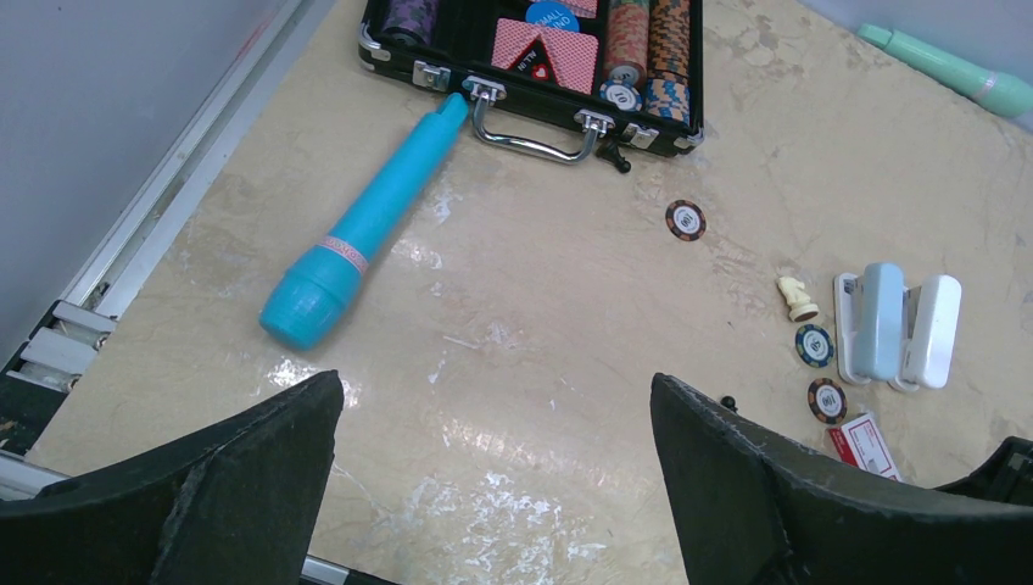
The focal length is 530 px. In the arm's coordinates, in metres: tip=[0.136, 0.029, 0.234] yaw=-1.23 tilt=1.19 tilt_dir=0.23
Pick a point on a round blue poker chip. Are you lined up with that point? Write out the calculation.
Round blue poker chip: at (815, 350)
Where the gripper would land if lowered straight down: (424, 438)
Error right in the image ≈ 0.340 m
Error up in the image ≈ 0.081 m
Image right, in the arm's axes = (cos(yaw), sin(yaw)) = (cos(-1.23), sin(-1.23)) = (0.334, -0.942)
Image up, in the arm's axes = (-sin(yaw), cos(yaw)) = (0.942, 0.334)
Move = error right × image right + error up × image up = 0.340 × (0.334, -0.942) + 0.081 × (0.942, 0.334) = (0.190, -0.293) m
Target = tip + move = (0.136, 0.029) + (0.190, -0.293) = (0.326, -0.264) m
Length of the move = √(0.190² + (-0.293)²) = 0.349 m
Lined up (within 0.02 m)? 0.349 ≥ 0.02, so no
